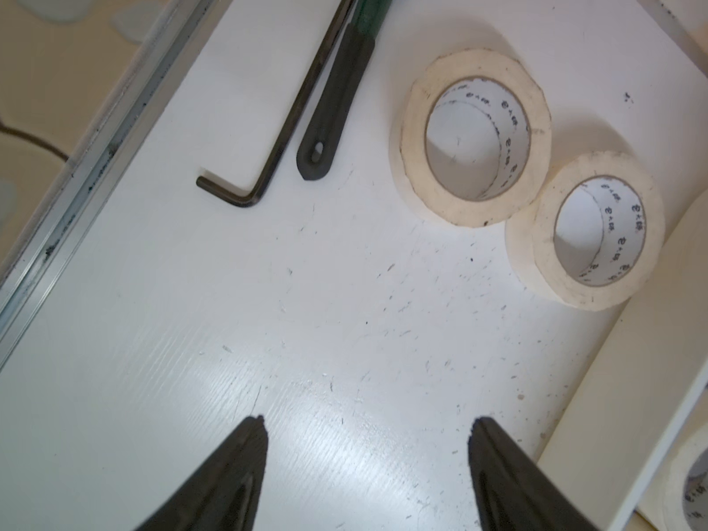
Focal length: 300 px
Prompt: If the tape roll at [469, 144] drifted to the left in the image and the green-handled metal implement at [319, 144] didn't move, would the two get closer horizontally?
A: no
B: yes
Response: B

Prompt: Scanning the image from left to right, is the green-handled metal implement at [319, 144] passed before the tape roll at [469, 144]?
A: yes
B: no
Response: A

